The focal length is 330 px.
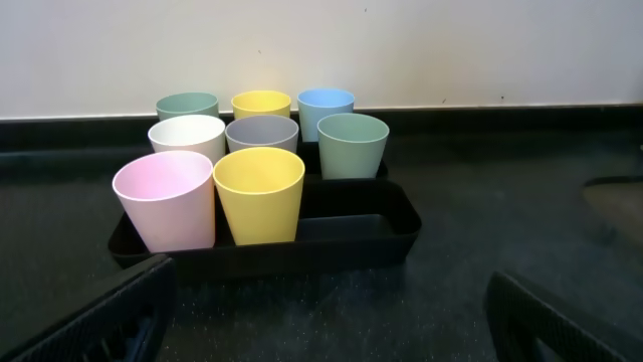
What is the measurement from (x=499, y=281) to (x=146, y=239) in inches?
10.45

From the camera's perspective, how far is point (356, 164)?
1.143ft

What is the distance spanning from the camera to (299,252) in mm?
278

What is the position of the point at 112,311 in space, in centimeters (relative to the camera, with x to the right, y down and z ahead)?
(-4.9, 3.1, 7.8)

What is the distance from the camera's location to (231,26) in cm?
43.0

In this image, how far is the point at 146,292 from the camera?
0.295 ft

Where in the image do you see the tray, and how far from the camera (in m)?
(260, 255), 0.275 m

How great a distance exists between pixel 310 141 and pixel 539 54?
15.65 inches

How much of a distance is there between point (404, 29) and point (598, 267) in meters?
0.364

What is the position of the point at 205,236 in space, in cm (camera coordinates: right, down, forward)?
(-9.6, 4.8, 28.6)

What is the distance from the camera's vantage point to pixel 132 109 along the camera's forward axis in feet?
1.560

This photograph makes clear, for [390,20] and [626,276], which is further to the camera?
[390,20]

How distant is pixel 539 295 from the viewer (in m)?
0.071

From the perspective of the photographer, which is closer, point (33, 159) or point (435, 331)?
point (435, 331)

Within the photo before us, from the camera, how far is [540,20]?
48.8cm

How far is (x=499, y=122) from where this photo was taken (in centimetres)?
55.7

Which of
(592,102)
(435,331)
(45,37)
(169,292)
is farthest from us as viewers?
(592,102)

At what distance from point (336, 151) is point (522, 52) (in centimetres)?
38.4
